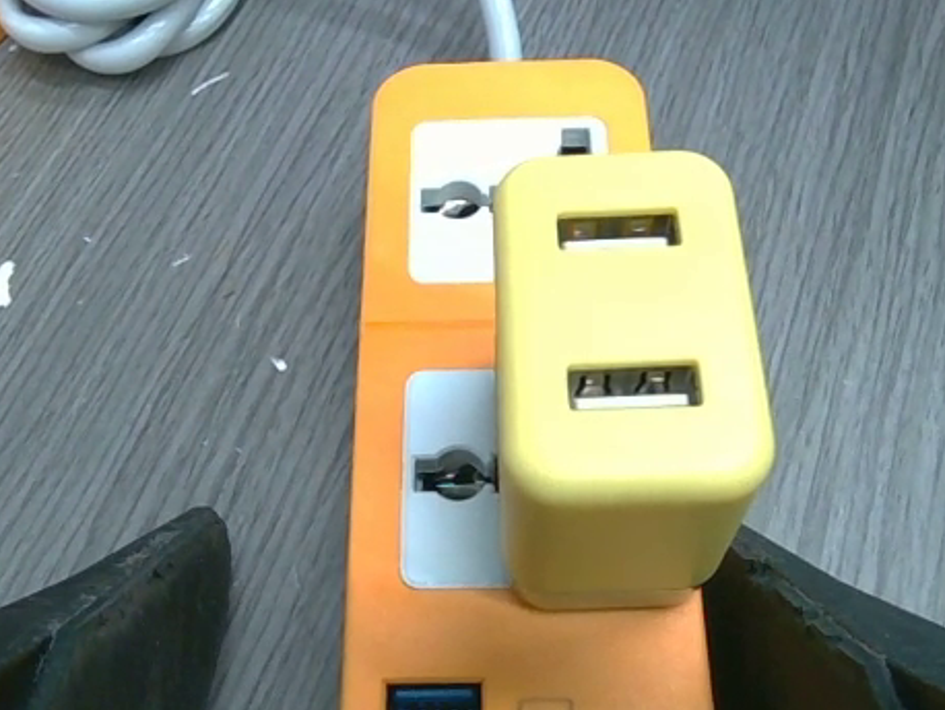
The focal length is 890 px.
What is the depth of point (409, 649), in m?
0.12
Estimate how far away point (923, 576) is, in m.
0.15
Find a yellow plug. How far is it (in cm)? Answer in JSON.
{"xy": [632, 389], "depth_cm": 8.7}
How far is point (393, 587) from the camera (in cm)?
11.9
